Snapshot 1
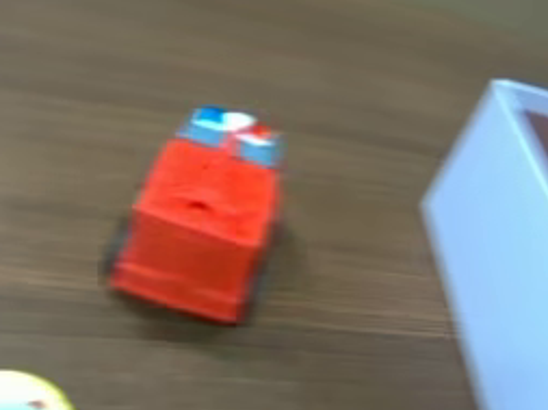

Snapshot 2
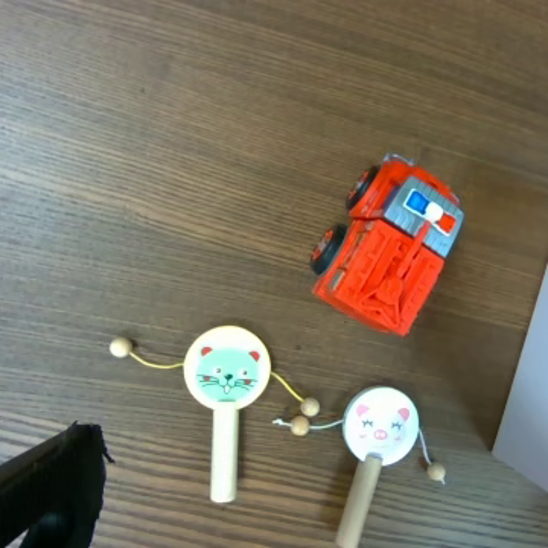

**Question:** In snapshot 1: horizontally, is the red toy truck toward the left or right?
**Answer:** Left.

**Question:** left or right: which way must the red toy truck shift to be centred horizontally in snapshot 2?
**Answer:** Left.

